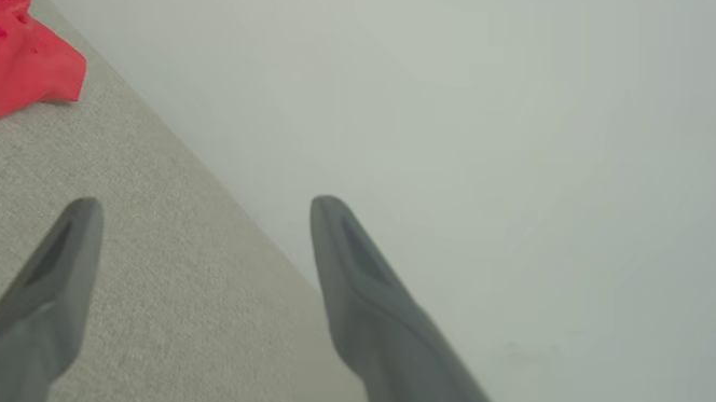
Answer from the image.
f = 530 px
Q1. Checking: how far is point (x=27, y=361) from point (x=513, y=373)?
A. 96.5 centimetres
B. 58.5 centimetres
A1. A

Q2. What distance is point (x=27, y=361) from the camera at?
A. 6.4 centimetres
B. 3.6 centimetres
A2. A

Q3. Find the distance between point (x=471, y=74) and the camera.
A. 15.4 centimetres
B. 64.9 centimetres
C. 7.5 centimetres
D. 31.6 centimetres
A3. B

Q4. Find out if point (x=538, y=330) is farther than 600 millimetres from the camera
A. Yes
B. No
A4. A

